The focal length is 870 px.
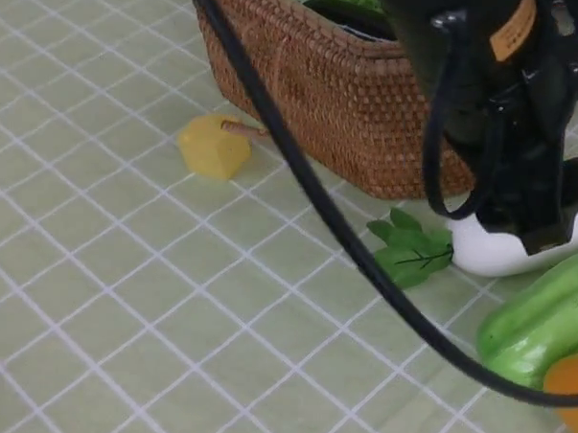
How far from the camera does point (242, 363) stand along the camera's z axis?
1.770 ft

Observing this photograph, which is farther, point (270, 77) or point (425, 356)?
point (270, 77)

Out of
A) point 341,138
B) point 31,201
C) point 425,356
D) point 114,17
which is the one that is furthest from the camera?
point 114,17

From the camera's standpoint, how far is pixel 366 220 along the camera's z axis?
0.602 meters

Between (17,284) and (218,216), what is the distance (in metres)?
0.140

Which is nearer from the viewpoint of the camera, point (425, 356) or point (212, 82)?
point (425, 356)

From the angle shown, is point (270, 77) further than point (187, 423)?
Yes

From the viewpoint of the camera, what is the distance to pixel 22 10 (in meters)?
0.894

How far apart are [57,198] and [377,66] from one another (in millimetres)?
282

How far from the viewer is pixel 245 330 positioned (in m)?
0.556

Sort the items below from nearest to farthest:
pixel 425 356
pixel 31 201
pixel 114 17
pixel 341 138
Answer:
pixel 425 356
pixel 341 138
pixel 31 201
pixel 114 17

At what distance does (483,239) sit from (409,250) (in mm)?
48

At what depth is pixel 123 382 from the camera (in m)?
0.546

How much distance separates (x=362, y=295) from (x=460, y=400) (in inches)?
4.00

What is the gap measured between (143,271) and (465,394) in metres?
0.241

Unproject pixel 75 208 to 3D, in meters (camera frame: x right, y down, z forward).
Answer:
(-0.155, -0.006, 0.670)

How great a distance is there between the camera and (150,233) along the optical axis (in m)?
0.636

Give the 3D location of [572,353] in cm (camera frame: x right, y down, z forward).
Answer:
(15.7, 7.6, 46.7)

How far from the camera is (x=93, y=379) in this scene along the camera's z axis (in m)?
0.553

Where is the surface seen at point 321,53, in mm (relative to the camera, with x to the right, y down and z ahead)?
(21, -103, 551)

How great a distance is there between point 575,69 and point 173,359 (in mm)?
306

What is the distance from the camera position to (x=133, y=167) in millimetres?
692

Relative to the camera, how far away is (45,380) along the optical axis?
1.835ft
